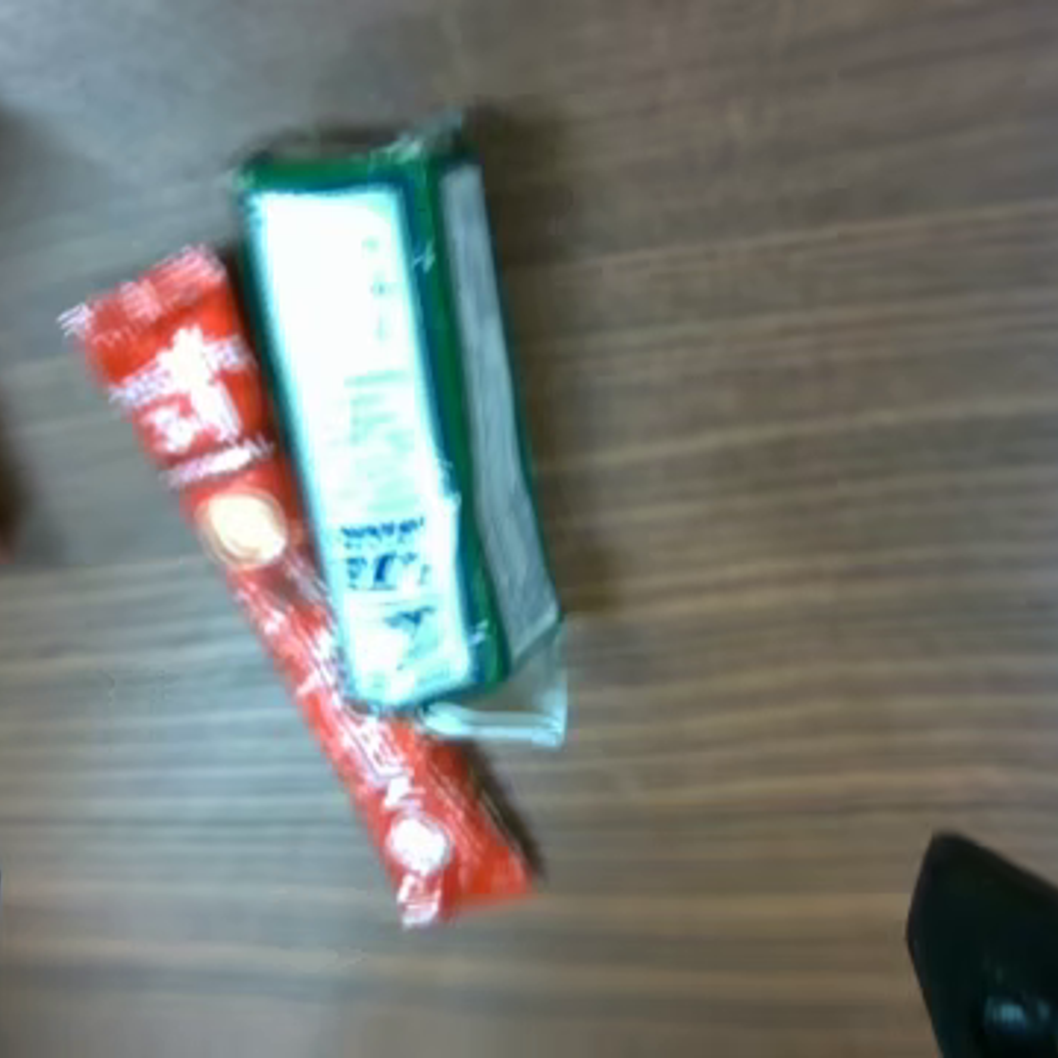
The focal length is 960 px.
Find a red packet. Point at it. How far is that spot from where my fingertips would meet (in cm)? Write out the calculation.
Where the fingertips would meet: at (450, 876), depth: about 9.5 cm
Red packet: at (157, 333), depth: about 17.4 cm
Ahead = object depth - fingertip depth = 17.4 - 9.5 = 7.9 cm
Right of the fingertips: about -5.4 cm
Down from the fingertips: about -7.0 cm
Straight-line distance = sqrt(ahead^2 + right^2 + down^2) = sqrt(7.9^2 + (-5.4)^2 + (-7.0)^2) = 11.9 cm
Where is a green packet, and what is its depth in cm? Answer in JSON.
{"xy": [360, 204], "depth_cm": 13.5}
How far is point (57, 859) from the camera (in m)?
0.267
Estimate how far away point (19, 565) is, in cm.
22.2
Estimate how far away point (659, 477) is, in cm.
17.0
